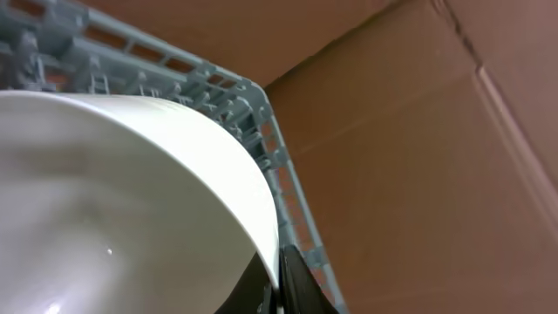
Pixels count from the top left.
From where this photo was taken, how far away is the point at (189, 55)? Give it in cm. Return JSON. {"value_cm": 41.9}
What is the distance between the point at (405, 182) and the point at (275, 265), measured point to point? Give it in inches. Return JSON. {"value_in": 23.3}
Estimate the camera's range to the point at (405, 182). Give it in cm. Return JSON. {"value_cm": 59.9}
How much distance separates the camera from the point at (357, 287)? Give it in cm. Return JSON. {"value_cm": 64.4}
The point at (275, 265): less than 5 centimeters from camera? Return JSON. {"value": false}
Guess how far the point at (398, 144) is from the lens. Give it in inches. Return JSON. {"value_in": 24.0}
